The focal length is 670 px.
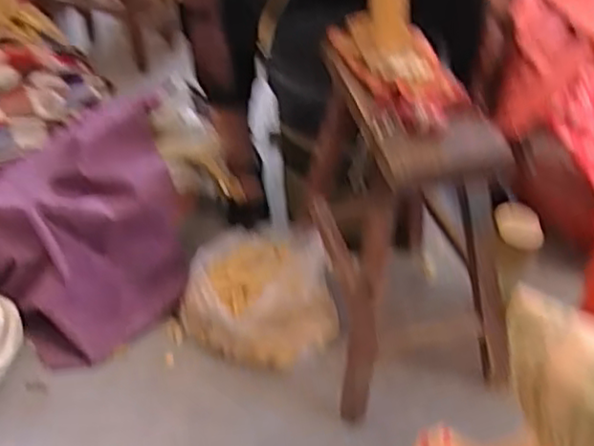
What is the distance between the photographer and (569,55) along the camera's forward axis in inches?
47.60

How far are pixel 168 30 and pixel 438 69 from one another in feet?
4.512

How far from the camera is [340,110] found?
3.388ft

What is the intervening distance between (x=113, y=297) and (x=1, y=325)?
17.1cm

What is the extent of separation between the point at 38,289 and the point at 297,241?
42.7 centimetres

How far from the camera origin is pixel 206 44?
128.6 centimetres

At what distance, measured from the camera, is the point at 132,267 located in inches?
45.14

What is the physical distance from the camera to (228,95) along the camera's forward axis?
136.8 cm

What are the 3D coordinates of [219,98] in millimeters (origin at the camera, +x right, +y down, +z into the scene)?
(-157, -253, 1379)

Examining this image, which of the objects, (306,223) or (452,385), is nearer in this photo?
(452,385)

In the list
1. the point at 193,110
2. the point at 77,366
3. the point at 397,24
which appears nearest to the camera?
the point at 397,24

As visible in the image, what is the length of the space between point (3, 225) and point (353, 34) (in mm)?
668

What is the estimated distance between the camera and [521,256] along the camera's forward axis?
104.1 centimetres

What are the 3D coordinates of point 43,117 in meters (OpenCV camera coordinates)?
(-0.596, -0.249, 1.618)

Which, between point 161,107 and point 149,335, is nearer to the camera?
point 149,335

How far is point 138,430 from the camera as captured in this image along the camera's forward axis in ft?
3.392

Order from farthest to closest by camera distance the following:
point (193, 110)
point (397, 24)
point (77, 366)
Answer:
point (193, 110) → point (77, 366) → point (397, 24)

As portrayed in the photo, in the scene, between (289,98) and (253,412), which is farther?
(289,98)

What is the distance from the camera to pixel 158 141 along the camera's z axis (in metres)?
1.261

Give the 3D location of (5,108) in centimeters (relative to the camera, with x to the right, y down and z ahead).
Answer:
(-68.5, -26.9, 162.1)

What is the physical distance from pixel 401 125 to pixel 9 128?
1100 millimetres

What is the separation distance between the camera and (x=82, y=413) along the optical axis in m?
1.047

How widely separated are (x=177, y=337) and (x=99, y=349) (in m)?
0.123
